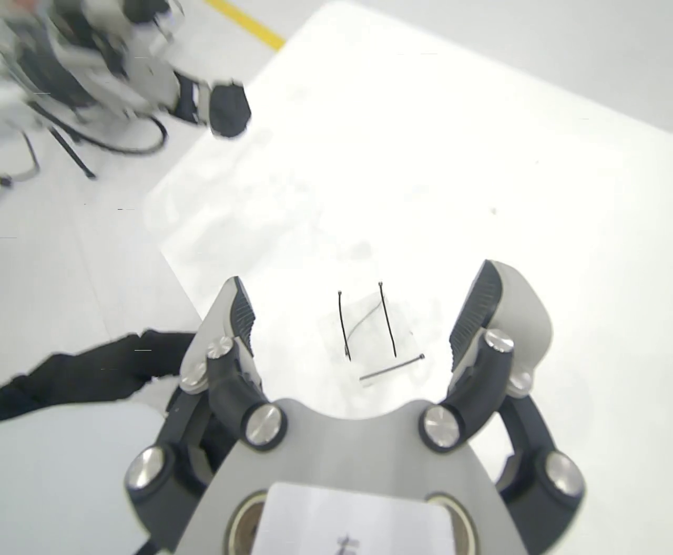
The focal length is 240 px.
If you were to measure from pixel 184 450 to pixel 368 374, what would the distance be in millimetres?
251

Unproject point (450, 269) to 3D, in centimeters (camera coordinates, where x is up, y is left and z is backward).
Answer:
(-1.2, -11.7, -29.3)

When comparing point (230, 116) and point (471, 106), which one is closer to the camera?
point (230, 116)

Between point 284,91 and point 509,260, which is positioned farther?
point 284,91

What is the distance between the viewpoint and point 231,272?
385mm

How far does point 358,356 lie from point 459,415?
0.830ft

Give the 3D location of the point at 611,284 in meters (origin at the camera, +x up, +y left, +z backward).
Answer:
(-0.026, -0.266, -0.245)

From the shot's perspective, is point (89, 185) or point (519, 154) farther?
point (89, 185)

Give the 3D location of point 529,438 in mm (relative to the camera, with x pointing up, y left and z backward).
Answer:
(-49, -47, -64)

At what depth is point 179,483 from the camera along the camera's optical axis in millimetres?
57

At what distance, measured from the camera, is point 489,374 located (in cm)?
6.7

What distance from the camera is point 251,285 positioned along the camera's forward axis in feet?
1.209

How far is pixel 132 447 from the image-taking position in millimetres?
268

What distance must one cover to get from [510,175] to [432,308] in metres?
0.197

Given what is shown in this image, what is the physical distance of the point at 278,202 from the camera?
391 millimetres

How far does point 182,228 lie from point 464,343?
514mm

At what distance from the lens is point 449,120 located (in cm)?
34.0

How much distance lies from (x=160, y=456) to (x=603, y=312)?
35.5cm

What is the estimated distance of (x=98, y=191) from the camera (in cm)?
173.2

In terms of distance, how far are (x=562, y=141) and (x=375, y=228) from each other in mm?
253

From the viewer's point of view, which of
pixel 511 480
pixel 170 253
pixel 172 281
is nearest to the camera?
pixel 511 480

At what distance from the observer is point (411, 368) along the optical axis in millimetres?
279

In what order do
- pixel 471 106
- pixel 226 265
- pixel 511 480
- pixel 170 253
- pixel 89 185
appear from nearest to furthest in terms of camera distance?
pixel 511 480, pixel 471 106, pixel 226 265, pixel 170 253, pixel 89 185
